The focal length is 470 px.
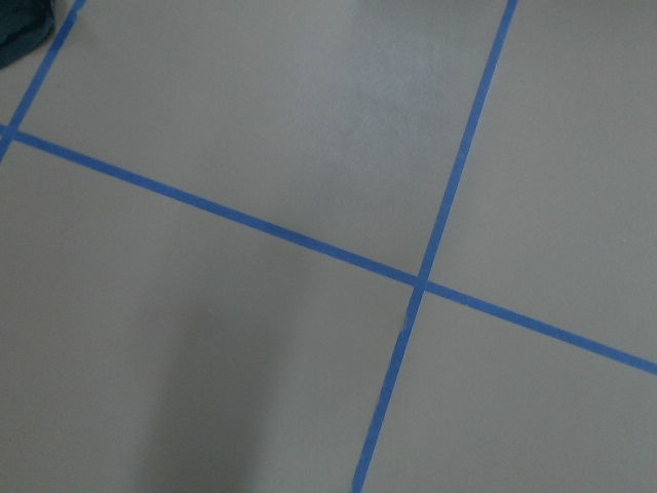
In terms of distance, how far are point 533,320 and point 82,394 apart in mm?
398

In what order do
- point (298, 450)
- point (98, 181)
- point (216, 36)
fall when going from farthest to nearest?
point (216, 36)
point (98, 181)
point (298, 450)

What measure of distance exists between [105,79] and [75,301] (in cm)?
20.9

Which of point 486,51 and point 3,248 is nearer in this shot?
point 3,248

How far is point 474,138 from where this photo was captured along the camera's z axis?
18.17 inches

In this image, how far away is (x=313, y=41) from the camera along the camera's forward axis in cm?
46.8

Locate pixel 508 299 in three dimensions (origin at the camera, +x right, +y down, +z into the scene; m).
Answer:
(0.164, 0.050, 0.435)

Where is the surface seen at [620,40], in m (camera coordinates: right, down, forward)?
(0.303, -0.213, 0.492)

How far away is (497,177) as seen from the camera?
0.456 m

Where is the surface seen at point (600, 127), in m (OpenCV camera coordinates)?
(0.269, -0.117, 0.473)

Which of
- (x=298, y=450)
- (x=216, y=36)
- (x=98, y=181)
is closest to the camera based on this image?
(x=298, y=450)

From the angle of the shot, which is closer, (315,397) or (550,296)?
(315,397)

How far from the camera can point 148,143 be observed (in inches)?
17.29

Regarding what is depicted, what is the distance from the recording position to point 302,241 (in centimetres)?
43.1

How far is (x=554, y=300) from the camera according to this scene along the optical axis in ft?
1.437

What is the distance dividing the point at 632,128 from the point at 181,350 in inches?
19.05

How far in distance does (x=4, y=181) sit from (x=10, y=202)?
2.1 centimetres

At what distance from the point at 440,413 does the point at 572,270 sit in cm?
18.1

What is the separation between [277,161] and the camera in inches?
17.47

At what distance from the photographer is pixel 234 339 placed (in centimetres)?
41.3

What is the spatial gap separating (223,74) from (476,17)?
0.263m

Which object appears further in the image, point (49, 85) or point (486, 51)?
point (486, 51)

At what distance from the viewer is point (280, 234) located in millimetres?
431
